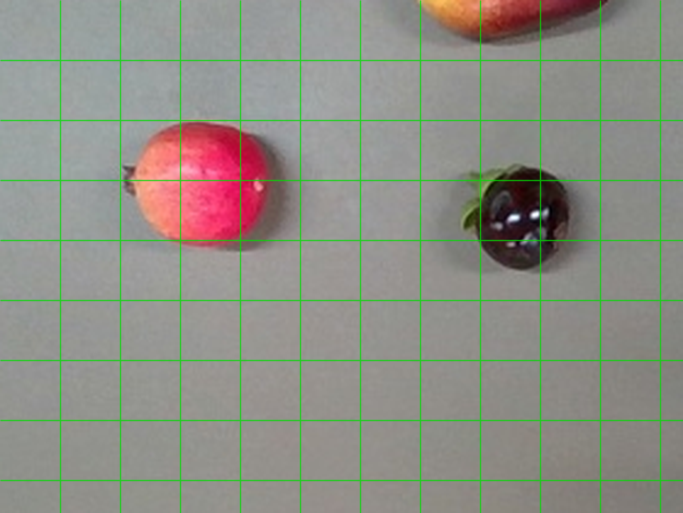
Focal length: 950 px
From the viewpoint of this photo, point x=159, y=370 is 66 centimetres away.
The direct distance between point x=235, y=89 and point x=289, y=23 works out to 5 centimetres.
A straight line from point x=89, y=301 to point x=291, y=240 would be 15 centimetres long.
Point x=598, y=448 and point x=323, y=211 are 24 centimetres apart.
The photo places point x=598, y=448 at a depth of 61 centimetres.
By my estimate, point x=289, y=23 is 63 centimetres from the camera.
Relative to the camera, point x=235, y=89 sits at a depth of 64 centimetres.
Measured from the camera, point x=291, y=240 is 64 centimetres away.
